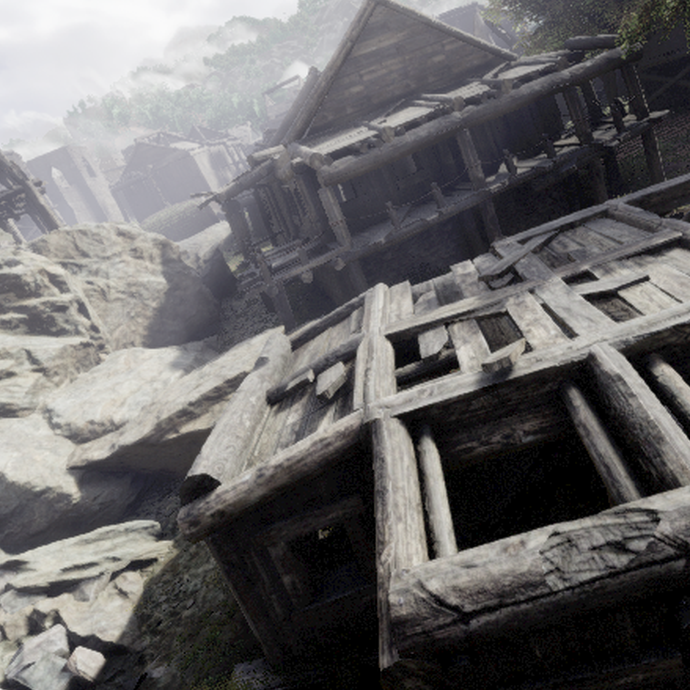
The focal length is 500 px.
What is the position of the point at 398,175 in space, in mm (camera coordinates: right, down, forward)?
(1841, -5585, 16633)

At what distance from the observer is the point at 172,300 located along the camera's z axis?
796 inches

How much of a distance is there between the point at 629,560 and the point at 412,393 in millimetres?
2679

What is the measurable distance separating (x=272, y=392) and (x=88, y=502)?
6094mm

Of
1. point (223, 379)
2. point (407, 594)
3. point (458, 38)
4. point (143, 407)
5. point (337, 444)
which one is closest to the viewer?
point (407, 594)

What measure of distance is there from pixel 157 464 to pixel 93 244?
10876 millimetres

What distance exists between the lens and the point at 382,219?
16783 mm

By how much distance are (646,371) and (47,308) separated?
15.8m

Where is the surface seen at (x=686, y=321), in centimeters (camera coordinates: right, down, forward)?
(319, -22, 437)

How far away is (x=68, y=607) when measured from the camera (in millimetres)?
8795

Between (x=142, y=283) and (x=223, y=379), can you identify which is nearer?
(x=223, y=379)

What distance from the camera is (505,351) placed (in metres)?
5.09

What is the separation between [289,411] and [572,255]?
4.57 m

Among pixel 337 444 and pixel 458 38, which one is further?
pixel 458 38

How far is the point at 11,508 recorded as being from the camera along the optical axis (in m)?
11.1

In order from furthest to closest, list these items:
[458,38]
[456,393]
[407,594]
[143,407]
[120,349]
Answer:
1. [120,349]
2. [458,38]
3. [143,407]
4. [456,393]
5. [407,594]

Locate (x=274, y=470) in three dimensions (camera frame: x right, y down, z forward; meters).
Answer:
(-0.72, 1.34, 5.44)

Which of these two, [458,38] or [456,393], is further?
[458,38]

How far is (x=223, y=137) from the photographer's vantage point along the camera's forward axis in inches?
2591

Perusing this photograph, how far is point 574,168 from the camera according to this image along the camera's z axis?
15.0 meters

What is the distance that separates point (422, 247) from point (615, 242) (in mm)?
10438

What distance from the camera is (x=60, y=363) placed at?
1490cm

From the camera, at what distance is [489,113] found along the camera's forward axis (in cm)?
1487
